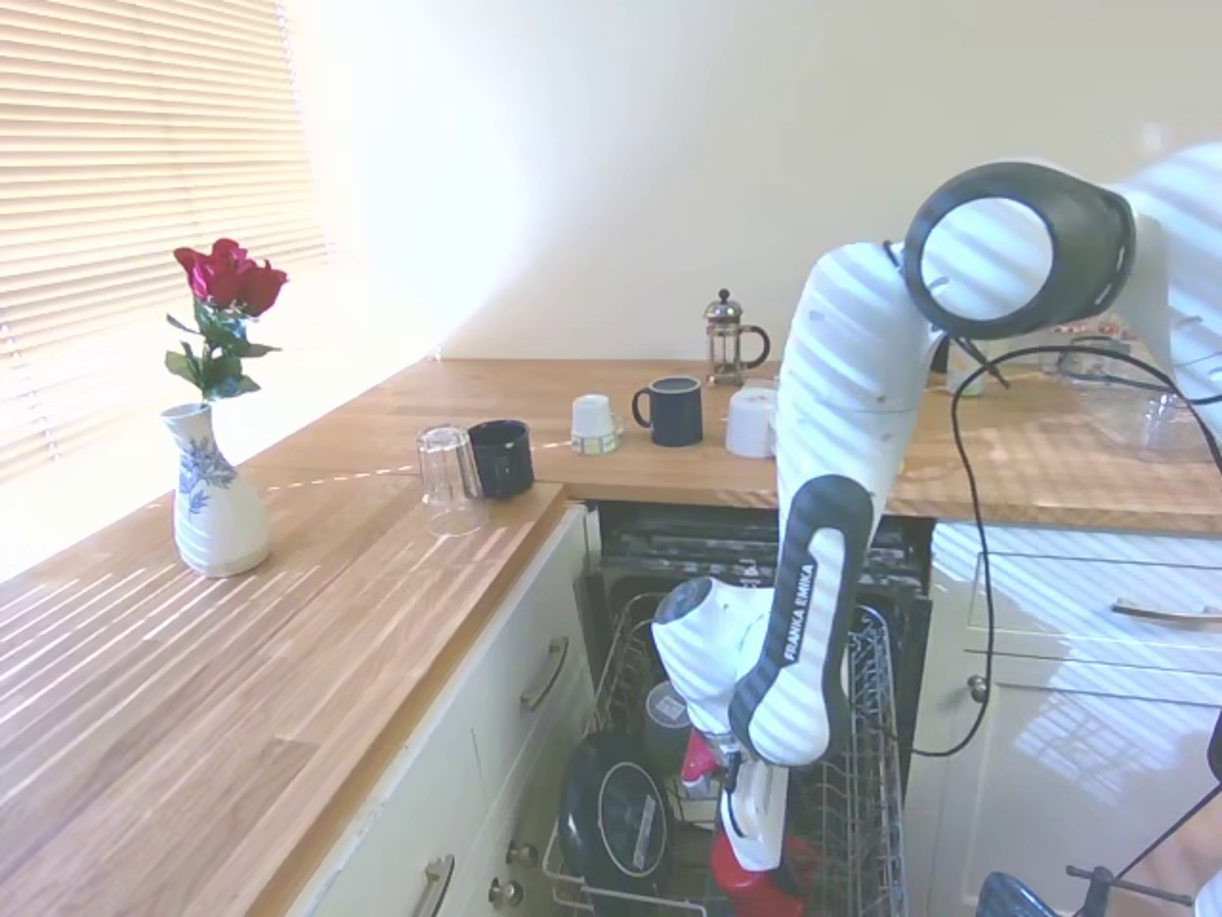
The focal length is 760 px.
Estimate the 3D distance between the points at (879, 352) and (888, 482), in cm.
10.4
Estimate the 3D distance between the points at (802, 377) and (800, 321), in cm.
4.3
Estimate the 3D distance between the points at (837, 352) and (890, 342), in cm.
3.8
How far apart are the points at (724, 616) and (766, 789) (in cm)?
19.3
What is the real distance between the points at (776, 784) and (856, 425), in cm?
41.1
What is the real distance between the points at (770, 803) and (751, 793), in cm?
4.7
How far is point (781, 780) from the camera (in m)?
0.796
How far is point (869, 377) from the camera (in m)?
0.562
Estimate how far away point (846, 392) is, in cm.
56.9
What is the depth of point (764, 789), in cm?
75.2
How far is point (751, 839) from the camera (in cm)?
70.5
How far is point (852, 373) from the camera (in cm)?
56.3
